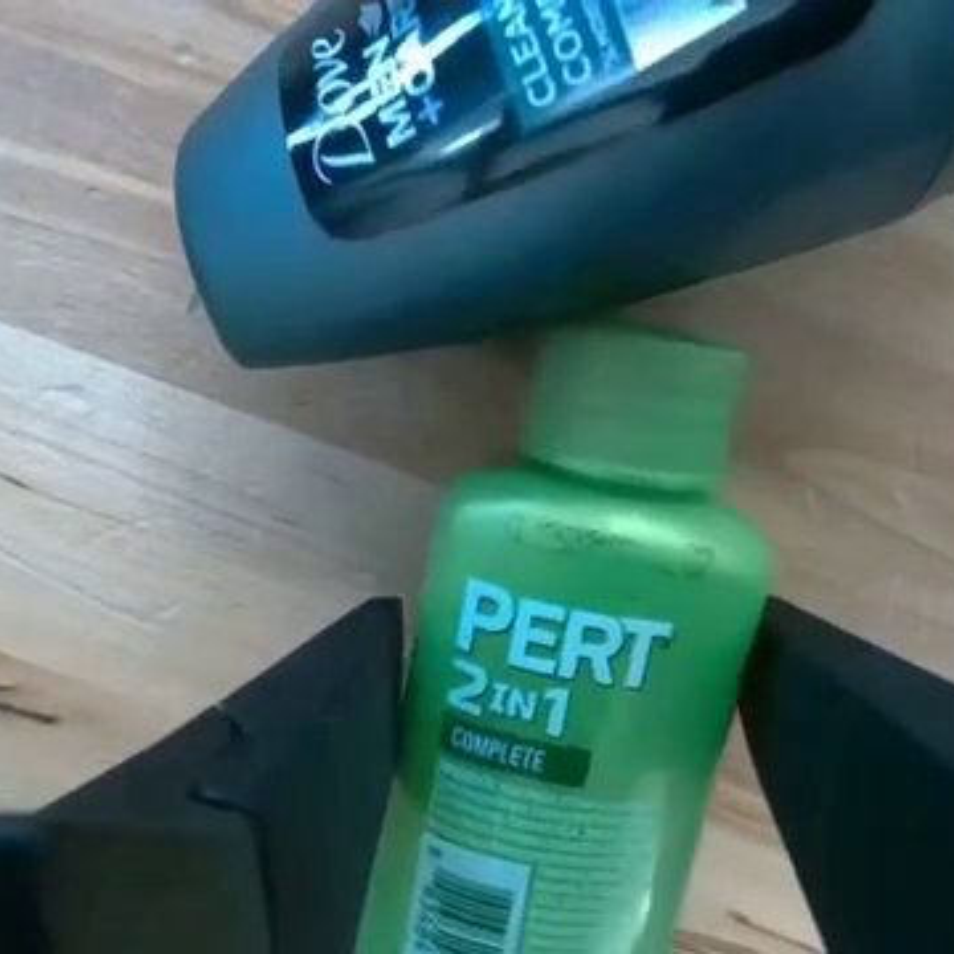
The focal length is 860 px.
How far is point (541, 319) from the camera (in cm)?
8.5
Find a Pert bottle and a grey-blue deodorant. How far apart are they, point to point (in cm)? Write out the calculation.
Pert bottle: pixel (581, 716), depth ~ 8.6 cm
Grey-blue deodorant: pixel (616, 133), depth ~ 7.0 cm
Gap across the image ~ 5.2 cm
Depth gap = 8.6 - 7.0 = 1.6 cm
Straight-line distance = sqrt(gap across the image**2 + depth gap**2) = sqrt(5.2**2 + 1.6**2) = 5.4 cm
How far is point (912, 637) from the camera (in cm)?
11.5
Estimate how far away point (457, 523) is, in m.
0.089
